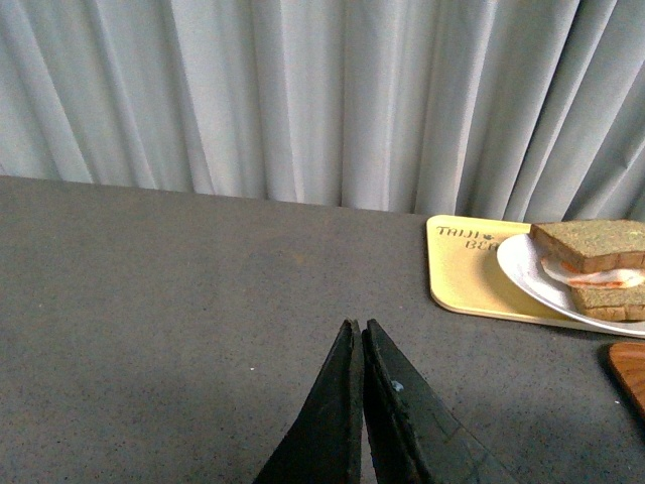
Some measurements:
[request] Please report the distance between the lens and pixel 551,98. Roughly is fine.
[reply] about 0.53 metres
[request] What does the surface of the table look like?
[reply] It is dark grey with a fine, speckled texture.
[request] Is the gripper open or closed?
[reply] The gripper looks closed, with the tips of its two dark fingers together.
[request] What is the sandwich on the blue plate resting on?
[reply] The plate under the sandwich is white, not blue, and it sits on a yellow board or tray.
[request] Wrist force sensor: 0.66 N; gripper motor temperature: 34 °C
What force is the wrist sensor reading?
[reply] The wrist force sensor reads 0.66 N.
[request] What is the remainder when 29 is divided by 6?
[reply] The remainder is 5, because 6 times 4 is 24 and 29 minus 24 is 5.
